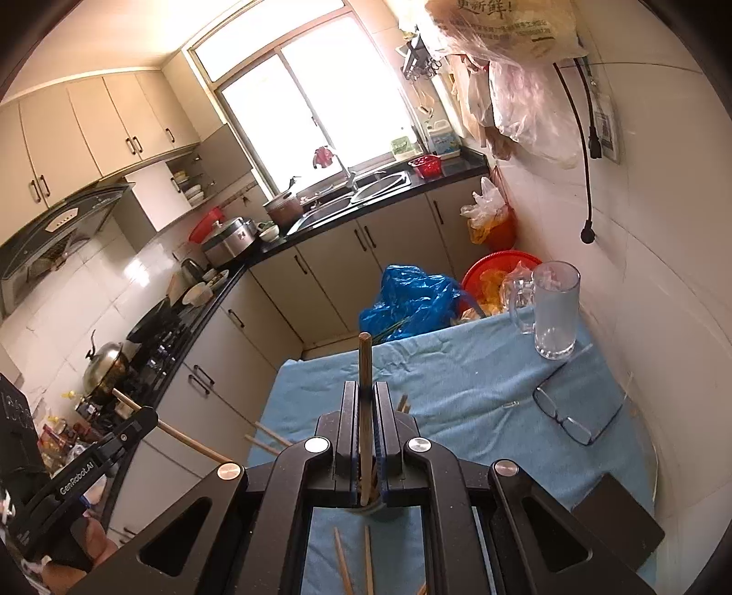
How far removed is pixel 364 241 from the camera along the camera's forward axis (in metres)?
1.414

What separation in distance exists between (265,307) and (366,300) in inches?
24.34

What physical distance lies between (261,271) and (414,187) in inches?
38.92

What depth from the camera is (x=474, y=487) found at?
61mm

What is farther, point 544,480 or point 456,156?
point 456,156

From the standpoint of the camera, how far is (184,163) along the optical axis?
1.577 m

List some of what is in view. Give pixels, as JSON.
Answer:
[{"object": "holder", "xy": [373, 506]}, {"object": "glass mug", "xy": [554, 311]}]

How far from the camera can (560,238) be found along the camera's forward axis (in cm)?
63.6

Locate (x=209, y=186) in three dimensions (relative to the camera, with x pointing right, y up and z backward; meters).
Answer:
(-1.136, 0.972, -1.730)

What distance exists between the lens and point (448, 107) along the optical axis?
1108mm

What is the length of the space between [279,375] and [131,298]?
50.71 inches

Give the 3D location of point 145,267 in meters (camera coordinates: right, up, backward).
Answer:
(-1.358, 0.304, -1.368)

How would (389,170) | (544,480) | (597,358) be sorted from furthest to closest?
(389,170) > (597,358) > (544,480)

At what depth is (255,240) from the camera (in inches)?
65.87

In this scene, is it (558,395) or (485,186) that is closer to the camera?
(558,395)

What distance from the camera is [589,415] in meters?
0.293

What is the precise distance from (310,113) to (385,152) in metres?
0.578

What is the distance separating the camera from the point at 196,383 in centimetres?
103.9
